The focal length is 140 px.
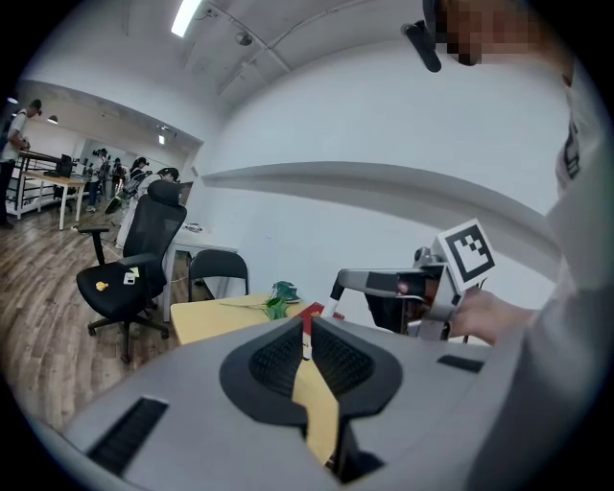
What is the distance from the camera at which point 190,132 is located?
1.778 metres

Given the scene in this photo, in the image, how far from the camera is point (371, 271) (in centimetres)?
16.4

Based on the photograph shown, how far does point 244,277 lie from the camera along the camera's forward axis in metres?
1.096

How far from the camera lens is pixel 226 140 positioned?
1725 millimetres

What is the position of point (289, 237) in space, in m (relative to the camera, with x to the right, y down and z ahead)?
(-0.118, -0.052, 0.949)

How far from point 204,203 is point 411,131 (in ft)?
8.789

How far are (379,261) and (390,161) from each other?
444 mm

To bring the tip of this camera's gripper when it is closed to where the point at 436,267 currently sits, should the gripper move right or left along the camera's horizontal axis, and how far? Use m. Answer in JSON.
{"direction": "right", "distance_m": 0.133}

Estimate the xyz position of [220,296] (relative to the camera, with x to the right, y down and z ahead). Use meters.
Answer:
(-0.888, 0.530, 1.307)

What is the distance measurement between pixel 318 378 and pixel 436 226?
73.6cm

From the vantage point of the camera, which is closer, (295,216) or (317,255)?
(317,255)

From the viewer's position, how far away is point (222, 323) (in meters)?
0.428

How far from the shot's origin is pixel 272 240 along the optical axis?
103.0cm

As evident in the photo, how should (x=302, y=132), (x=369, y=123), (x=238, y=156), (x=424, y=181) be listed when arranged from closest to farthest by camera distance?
(x=424, y=181), (x=369, y=123), (x=302, y=132), (x=238, y=156)

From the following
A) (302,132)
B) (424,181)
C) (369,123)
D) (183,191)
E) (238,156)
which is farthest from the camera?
(183,191)

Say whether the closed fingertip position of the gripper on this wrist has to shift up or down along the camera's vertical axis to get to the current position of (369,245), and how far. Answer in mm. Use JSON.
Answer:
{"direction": "up", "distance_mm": 49}

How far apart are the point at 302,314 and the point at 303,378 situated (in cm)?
28.6

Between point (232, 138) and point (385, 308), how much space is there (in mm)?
2385

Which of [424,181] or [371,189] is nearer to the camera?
[424,181]

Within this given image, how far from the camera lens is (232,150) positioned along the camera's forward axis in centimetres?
146.8

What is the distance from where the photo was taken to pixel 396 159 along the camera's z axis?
493 millimetres

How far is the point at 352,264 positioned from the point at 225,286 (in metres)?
1.261

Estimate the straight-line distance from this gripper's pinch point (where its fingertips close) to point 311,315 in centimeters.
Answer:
56.4

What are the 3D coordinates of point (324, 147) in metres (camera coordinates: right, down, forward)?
(0.097, -0.540, 0.704)

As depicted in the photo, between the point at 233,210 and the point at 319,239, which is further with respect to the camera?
the point at 233,210

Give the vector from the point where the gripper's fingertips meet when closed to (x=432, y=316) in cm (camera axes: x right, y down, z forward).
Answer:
(12.4, 2.2, 0.5)

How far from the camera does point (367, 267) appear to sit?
0.658 m
